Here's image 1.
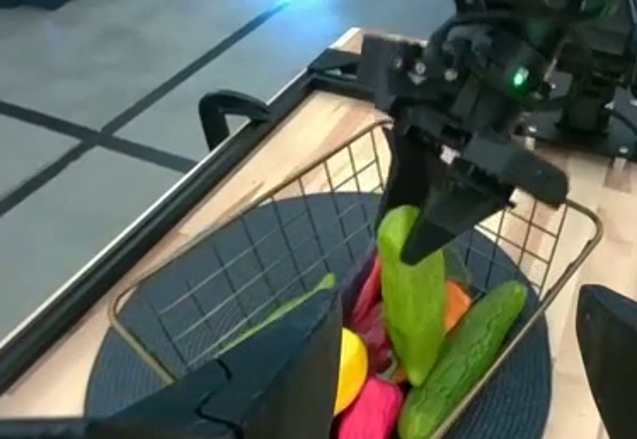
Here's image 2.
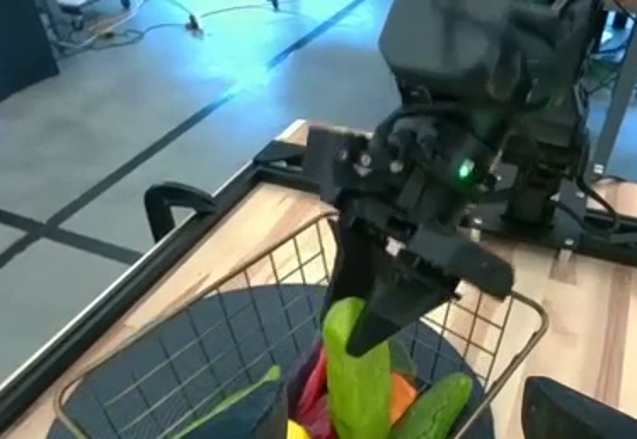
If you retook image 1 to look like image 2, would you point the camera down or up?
Up
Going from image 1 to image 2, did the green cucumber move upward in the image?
No
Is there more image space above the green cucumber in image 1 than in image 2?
No
